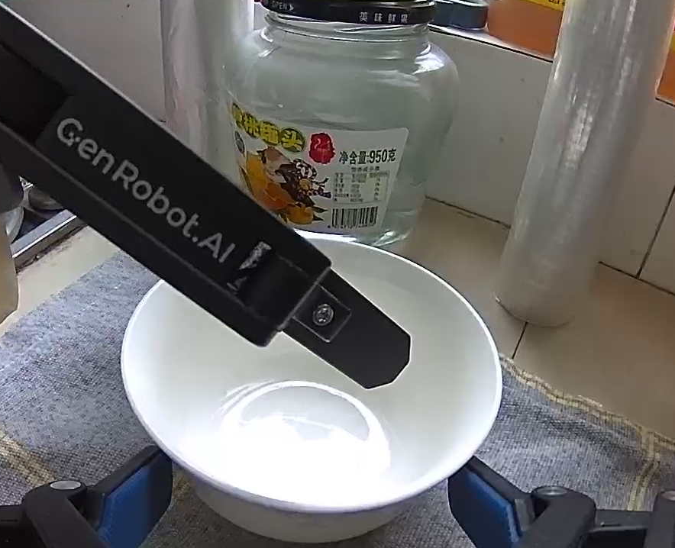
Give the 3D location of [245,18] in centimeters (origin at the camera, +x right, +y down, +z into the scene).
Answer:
(-4.9, -14.2, 28.9)

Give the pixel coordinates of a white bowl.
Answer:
(301, 430)

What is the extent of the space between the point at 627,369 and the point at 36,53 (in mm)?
263

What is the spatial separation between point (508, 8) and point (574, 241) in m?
0.141

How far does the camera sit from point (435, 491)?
0.177 metres

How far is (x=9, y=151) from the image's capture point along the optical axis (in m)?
0.070

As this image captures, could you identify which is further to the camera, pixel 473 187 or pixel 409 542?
pixel 473 187

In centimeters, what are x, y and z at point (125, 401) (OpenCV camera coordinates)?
(-8.2, 4.8, 20.5)

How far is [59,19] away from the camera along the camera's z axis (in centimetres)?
42.6

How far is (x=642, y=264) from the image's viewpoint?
0.304 meters

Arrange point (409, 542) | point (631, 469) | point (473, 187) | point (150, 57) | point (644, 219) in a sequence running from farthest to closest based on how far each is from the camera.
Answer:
point (150, 57) → point (473, 187) → point (644, 219) → point (631, 469) → point (409, 542)

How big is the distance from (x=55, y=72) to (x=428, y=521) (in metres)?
0.163

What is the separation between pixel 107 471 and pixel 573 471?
168 millimetres

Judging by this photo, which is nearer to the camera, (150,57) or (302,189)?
(302,189)

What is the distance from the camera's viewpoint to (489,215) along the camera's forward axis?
339mm

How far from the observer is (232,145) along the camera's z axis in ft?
1.080

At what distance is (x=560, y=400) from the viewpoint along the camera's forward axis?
8.78 inches

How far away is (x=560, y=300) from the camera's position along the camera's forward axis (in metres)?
0.257
